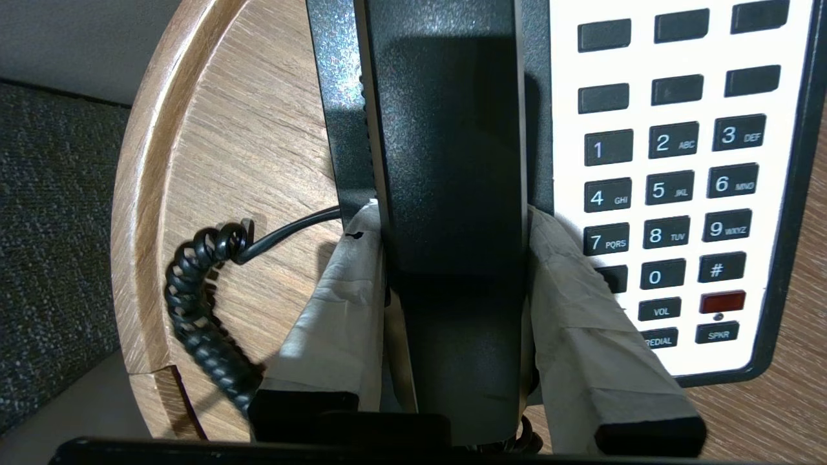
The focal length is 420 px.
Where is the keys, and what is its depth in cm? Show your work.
Position in the image: (672, 188)
Edge pixels: (646, 190), (692, 184)
Apparent size = sqrt((692 - 646)**2 + (190 - 184)**2) = 46 px
True size ~ 1.5 cm
Depth = focal length * true size / apparent size = 420 * 1.5 / 46 = 13.7 cm
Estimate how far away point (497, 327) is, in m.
0.092
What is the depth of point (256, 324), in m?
0.192
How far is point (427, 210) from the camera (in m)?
0.084
